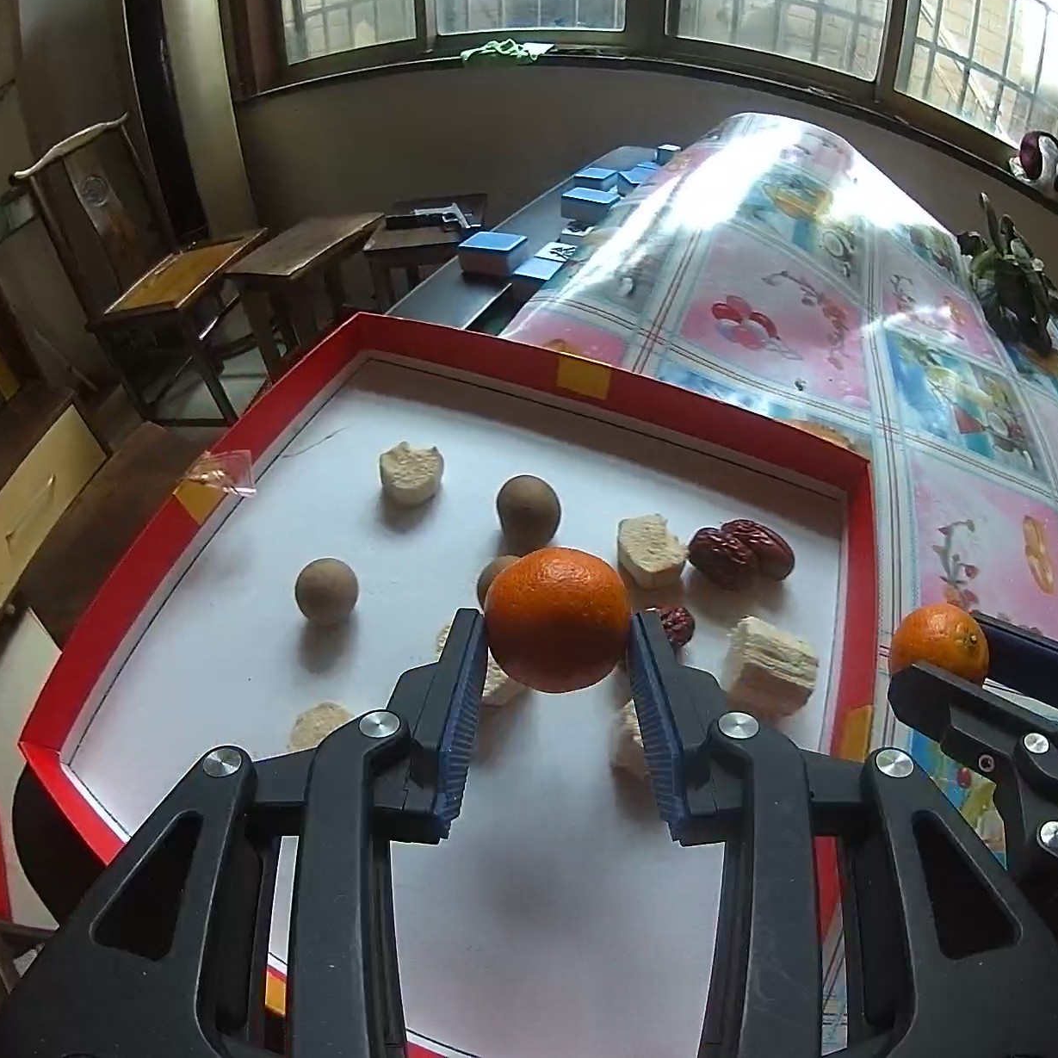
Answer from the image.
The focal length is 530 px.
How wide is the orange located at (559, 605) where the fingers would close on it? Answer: 32 mm
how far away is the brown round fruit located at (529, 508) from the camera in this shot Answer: 186 mm
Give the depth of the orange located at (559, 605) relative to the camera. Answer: 110 mm
